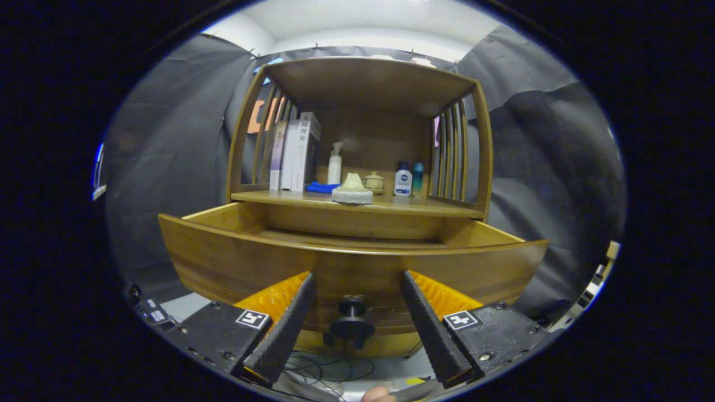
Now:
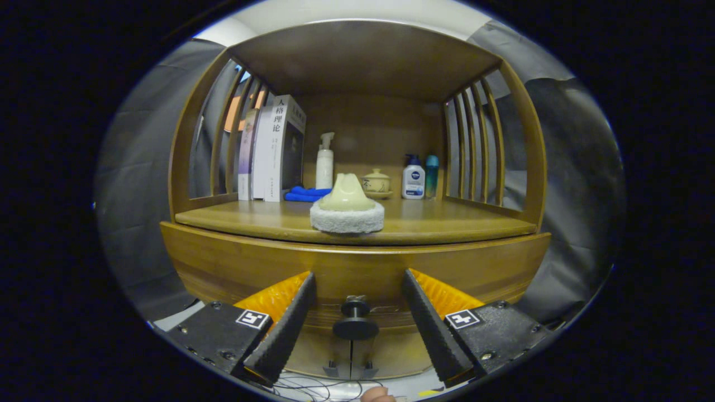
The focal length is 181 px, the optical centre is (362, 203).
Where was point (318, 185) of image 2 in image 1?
[330, 181]
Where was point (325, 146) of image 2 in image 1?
[335, 152]
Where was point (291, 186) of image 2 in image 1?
[310, 181]
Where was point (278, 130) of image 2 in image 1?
[304, 139]
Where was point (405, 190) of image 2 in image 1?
[396, 188]
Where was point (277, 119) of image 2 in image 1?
[303, 131]
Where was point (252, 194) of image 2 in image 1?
[281, 185]
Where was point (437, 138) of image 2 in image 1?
[425, 148]
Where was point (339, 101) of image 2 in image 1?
[348, 116]
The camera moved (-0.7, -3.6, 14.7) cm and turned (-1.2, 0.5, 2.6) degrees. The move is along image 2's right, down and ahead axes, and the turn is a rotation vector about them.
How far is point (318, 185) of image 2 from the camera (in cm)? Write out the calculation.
Same point in image 1: (330, 181)
Lens distortion: small
Without the rotation = (330, 181) rotated by (1.2, -0.5, -2.6) degrees = (327, 179)
Parallax in x = 327 - 318 = 9 px, too small to triangulate
Depth by eye ≈ 44.1 cm
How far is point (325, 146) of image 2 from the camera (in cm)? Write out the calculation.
Same point in image 1: (335, 152)
Lens distortion: too large to triangulate
Depth by eye ≈ 45.6 cm
